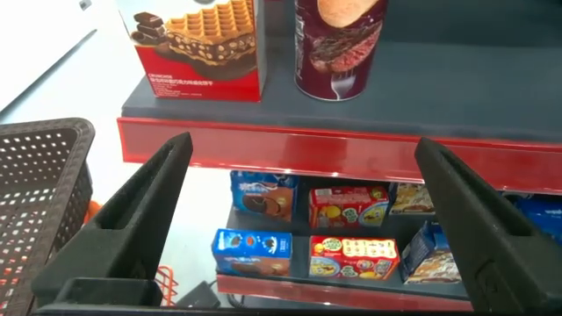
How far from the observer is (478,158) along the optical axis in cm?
22.2

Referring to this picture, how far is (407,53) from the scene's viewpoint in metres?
0.290

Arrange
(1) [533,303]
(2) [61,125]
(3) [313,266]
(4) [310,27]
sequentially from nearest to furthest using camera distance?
(1) [533,303]
(4) [310,27]
(2) [61,125]
(3) [313,266]

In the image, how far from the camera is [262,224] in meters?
0.596

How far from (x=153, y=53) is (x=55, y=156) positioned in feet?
0.688

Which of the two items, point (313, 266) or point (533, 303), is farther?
point (313, 266)

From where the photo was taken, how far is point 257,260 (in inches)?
18.81

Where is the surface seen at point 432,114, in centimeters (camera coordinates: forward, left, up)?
(23.2, -12.3, 3.9)

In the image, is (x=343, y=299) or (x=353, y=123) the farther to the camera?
(x=343, y=299)

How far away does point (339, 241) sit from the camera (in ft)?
1.581

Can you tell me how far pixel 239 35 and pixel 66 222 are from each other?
0.227 metres

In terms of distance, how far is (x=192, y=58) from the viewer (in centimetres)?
21.9

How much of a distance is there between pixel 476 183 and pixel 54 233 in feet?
0.931

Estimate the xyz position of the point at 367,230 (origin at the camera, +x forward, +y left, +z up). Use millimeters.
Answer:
(576, -174, -135)

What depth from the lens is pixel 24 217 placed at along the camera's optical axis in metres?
0.330

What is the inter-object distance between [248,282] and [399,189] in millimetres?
330

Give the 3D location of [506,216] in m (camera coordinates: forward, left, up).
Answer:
(0.085, -0.067, -0.016)

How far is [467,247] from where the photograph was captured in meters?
0.091

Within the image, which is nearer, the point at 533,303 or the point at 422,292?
the point at 533,303

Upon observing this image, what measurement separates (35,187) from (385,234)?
1.859 feet

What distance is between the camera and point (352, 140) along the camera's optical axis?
0.226 meters

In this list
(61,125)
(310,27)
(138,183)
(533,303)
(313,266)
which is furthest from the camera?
(313,266)

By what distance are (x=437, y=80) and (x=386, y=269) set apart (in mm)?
341
